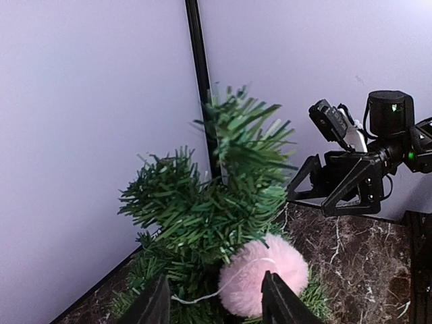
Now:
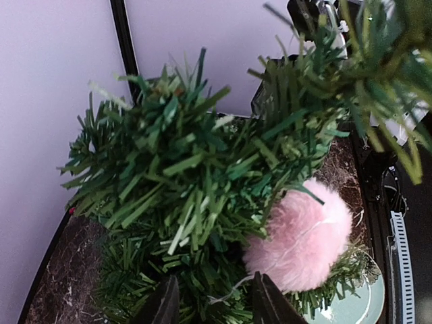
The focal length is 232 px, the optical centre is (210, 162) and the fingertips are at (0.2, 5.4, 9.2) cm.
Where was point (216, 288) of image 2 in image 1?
[193, 296]
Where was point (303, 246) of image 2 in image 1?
[245, 274]
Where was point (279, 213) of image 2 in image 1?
[240, 251]
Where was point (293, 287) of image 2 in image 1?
[238, 306]
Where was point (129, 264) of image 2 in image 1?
[150, 276]
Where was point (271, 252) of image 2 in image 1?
[228, 276]
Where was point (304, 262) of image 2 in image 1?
[246, 287]
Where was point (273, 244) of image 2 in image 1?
[230, 270]
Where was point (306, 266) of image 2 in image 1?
[247, 291]
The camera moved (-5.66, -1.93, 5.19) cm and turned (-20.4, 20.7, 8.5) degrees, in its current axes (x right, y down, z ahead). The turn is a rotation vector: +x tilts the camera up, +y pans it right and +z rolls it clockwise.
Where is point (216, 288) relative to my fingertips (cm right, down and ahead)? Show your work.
In image 1: (193, 296)
Lens distortion: significant, but it mostly cancels in the depth
Without the rotation = (193, 296) rotated by (20.4, -20.7, -8.5) degrees = (124, 214)
Parallax in x = 124 - 216 = -92 px
Pixels from centre = 124 - 210 = -86 px
Depth = (focal length * move right - pixels from centre * move ahead) / parallax = (232 * (-5.66) - (-86) * 5.19) / (-92) = (-1313.12 - (-446.34)) / (-92) = -866.78 / (-92) = 9.4 cm
Right of the camera ≈ 0.3 cm
Down from the camera ≈ 5.7 cm
Offset = (right, down, depth) - fingertips = (0.3, 5.7, 9.4) - (0.2, 5.4, 9.2) = (0.1, 0.3, 0.2) cm
If I closed now, would that point be between the fingertips? yes
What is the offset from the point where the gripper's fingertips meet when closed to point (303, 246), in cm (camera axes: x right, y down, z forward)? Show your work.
In image 1: (245, 274)
Lens distortion: significant, but it mostly cancels in the depth
Without the rotation = (245, 274) rotated by (20.4, -20.7, -8.5) degrees = (169, 184)
Parallax in x = 169 - 303 = -134 px
Pixels from centre = 169 - 210 = -41 px
Depth = (focal length * move right - pixels from centre * move ahead) / parallax = (232 * (-5.66) - (-41) * 5.19) / (-134) = (-1313.12 - (-212.79)) / (-134) = -1100.33 / (-134) = 8.2 cm
Right of the camera ≈ 3.7 cm
Down from the camera ≈ 3.3 cm
Offset = (right, down, depth) - fingertips = (3.7, 3.3, 8.2) - (0.2, 5.4, 9.2) = (3.5, -2.1, -1.0) cm
If I closed now, would that point be between the fingertips? no
